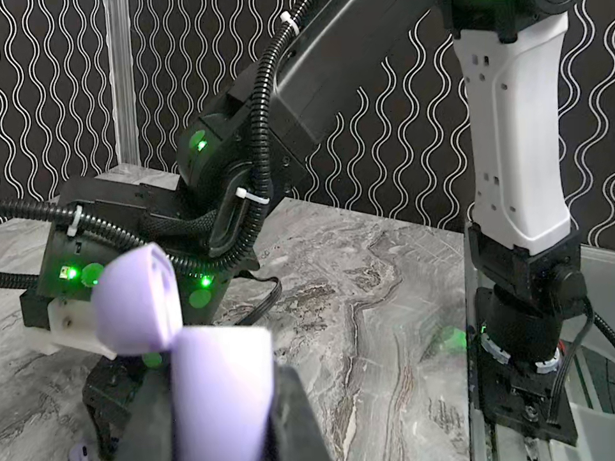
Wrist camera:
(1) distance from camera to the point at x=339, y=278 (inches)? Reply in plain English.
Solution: The point at x=339, y=278 appears at a camera distance of 24.8 in.
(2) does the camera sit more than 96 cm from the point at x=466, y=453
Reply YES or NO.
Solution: NO.
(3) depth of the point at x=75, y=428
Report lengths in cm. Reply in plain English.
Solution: The range from the camera to the point at x=75, y=428 is 38.9 cm.
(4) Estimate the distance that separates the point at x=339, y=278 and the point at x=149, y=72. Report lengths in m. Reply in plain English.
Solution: The vector from the point at x=339, y=278 to the point at x=149, y=72 has a length of 0.614 m.
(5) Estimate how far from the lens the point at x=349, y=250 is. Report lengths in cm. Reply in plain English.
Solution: The point at x=349, y=250 appears at a camera distance of 69.5 cm.
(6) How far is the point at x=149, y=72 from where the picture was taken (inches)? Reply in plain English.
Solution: Looking through the camera, the point at x=149, y=72 is about 35.0 in away.
